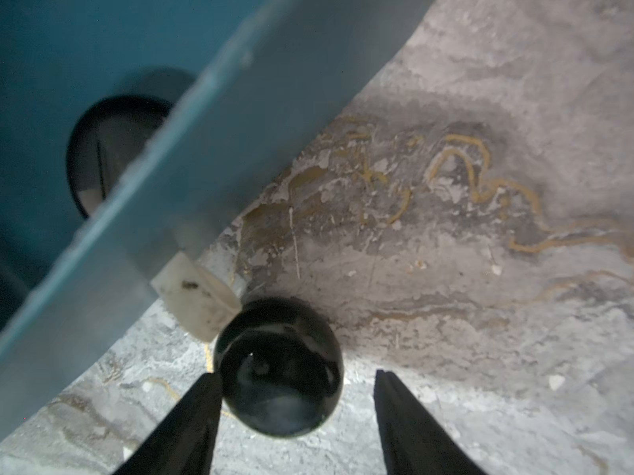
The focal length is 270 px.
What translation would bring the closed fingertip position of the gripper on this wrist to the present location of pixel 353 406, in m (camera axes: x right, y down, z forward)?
(0.021, 0.018, 0.019)

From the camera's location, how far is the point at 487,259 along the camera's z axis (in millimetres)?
98

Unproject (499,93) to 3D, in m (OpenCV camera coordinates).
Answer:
(0.058, -0.043, 0.088)

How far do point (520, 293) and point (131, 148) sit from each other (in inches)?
5.38

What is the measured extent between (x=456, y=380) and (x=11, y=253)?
0.20 m

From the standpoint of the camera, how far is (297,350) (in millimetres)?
90

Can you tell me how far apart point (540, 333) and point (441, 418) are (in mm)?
48

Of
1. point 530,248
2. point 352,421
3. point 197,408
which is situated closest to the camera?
point 197,408

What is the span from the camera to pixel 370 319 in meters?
0.11

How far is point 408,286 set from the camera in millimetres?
103

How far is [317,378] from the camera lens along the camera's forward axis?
9.2cm

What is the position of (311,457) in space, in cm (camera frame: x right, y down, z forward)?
(-0.3, 9.4, 12.2)

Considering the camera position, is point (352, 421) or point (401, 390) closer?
point (401, 390)

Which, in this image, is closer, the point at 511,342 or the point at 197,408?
the point at 197,408

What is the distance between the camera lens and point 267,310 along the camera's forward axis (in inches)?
3.74

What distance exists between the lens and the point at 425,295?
0.10m

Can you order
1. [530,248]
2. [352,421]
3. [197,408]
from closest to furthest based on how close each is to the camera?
[197,408] → [530,248] → [352,421]

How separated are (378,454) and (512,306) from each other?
3.15 inches

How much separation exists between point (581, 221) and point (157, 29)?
0.15 metres

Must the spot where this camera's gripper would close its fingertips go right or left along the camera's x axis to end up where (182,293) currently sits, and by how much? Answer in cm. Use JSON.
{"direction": "left", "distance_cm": 3.1}

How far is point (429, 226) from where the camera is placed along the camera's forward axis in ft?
0.32

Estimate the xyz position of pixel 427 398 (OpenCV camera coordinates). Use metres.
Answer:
(0.044, 0.061, 0.111)

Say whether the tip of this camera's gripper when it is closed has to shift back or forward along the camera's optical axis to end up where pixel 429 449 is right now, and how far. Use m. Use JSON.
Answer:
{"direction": "back", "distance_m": 0.035}

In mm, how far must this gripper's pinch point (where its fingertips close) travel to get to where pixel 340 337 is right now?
23

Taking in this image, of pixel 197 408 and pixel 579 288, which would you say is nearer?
pixel 197 408

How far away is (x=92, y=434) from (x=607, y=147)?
0.813 feet

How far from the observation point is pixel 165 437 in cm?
6.3
